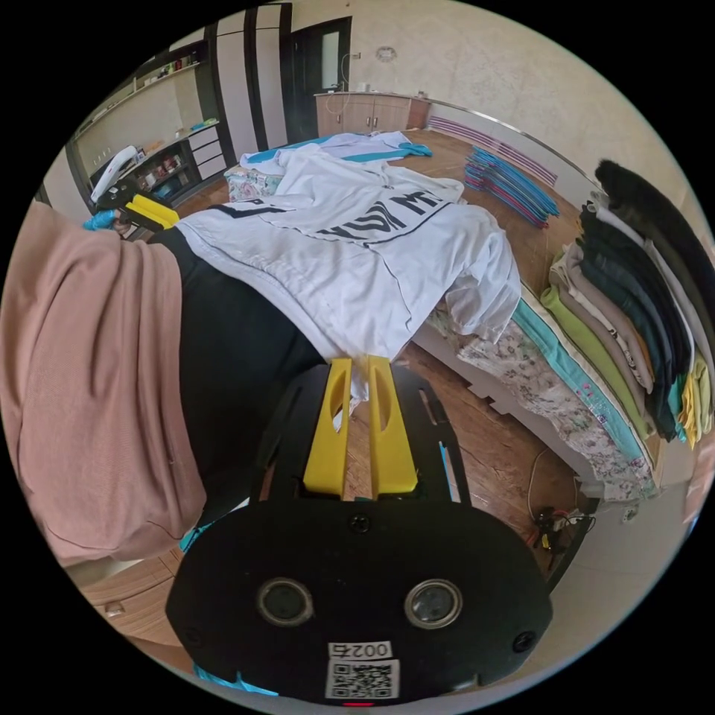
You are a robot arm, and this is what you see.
- Not the pixel distance, the real one: how far is point (325, 204) from point (192, 478)? Roughly is fine.
- 0.62 meters
- Not the pixel distance, the real one: how far is point (468, 263) from point (254, 366)? Roughly is fine.
- 0.49 meters
- Not the pixel distance, the real one: how far is point (456, 414) from point (212, 401)? Roughly is fine.
- 1.10 meters
- whats closer to the camera point (468, 263) or point (254, 366)
- point (254, 366)
- Tell which is farther away: point (456, 414) or point (192, 478).
- point (456, 414)
- What's the camera-distance offset of point (212, 401) beyond point (320, 525)? Roughly is fine.
- 0.12 meters
- Depth estimate for point (325, 204), please. Roughly is fine.
- 0.46 meters
